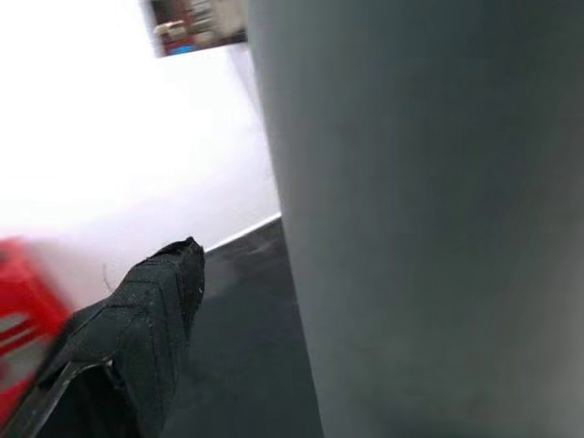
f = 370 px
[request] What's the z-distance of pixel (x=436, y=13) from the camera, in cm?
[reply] around 3.1 centimetres
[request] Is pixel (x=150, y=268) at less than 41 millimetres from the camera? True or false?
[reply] false
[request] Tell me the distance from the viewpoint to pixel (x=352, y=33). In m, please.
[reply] around 0.034 metres
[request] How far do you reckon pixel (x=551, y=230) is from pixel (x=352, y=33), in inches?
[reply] around 1.1 inches
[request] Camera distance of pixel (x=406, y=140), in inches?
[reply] around 1.4 inches
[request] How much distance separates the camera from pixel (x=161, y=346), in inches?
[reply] around 2.8 inches
